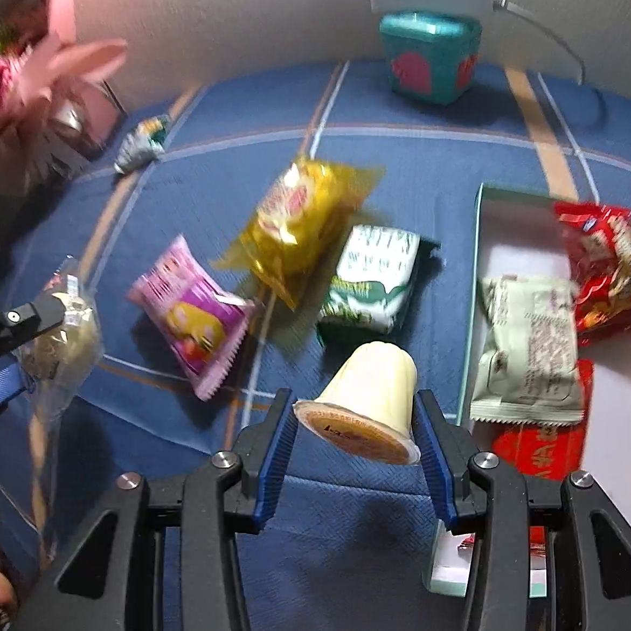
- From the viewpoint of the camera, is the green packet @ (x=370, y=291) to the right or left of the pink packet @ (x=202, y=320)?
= right
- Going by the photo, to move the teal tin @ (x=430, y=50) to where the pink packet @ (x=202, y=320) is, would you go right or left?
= left
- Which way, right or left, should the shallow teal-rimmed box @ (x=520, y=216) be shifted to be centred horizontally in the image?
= left
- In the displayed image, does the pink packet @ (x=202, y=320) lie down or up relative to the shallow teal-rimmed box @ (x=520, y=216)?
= down
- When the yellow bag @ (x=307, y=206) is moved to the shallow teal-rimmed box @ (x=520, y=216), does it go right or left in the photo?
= right
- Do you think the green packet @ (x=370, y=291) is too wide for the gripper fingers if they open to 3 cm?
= Yes.
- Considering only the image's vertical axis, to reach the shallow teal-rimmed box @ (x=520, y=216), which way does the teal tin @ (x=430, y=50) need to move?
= down
